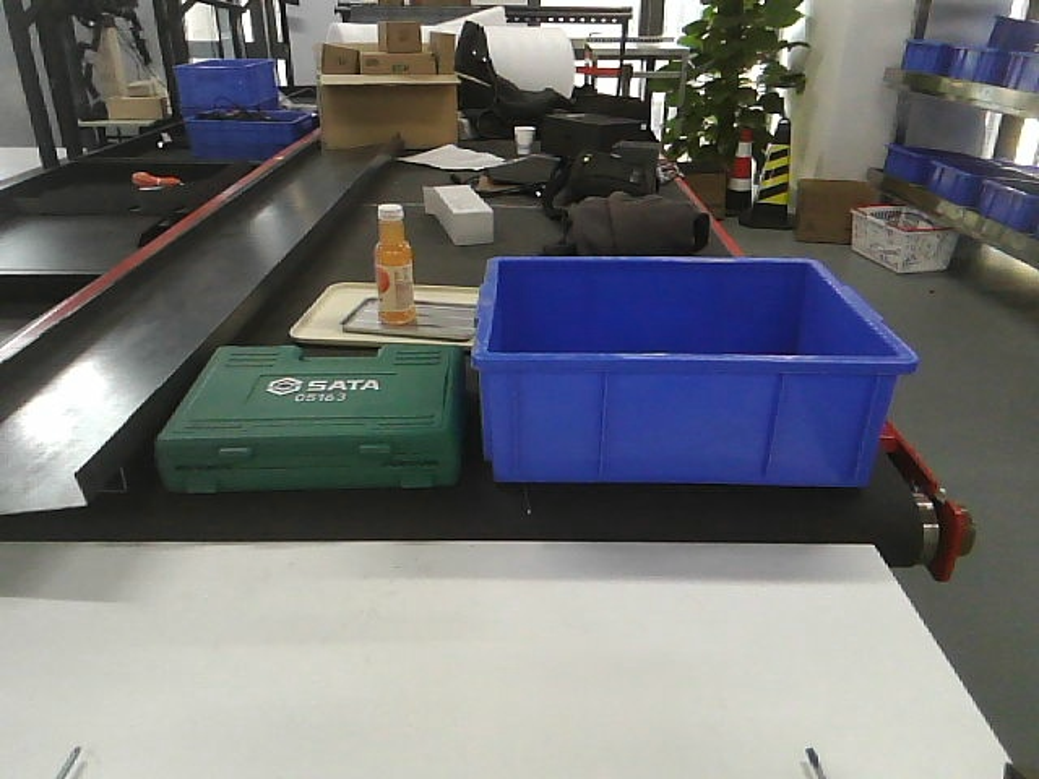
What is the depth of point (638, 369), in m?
0.86
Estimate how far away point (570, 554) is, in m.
0.90
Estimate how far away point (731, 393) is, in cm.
87.7
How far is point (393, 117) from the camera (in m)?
2.75
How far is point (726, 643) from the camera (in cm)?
77.9
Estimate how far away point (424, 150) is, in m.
2.78
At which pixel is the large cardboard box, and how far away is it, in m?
(356, 111), 2.657 m
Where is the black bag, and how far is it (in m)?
(630, 166), 2.149 m
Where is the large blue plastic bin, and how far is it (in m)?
(612, 372), 0.864 m
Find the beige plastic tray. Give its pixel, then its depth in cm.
(325, 322), 138.0 cm
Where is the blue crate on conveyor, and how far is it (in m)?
(231, 135), 3.061 m
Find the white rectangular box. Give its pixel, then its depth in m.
(466, 219), 1.766 m
